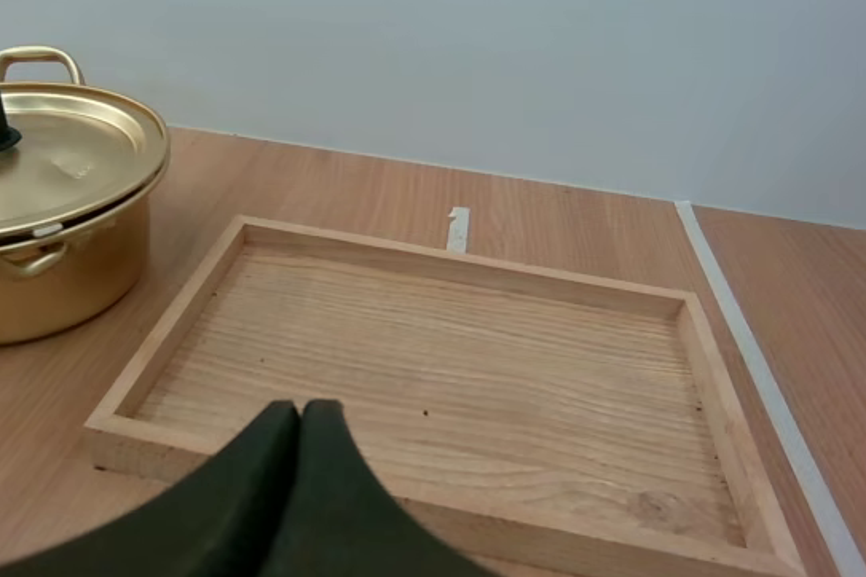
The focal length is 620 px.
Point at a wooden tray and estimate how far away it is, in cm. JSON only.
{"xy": [546, 413], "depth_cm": 27.7}
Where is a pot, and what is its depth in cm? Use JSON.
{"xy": [7, 190], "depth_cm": 27.3}
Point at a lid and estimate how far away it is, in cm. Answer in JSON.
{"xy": [7, 158], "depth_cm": 29.1}
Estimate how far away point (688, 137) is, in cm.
43.9
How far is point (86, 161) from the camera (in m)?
0.31
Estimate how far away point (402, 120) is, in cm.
46.9
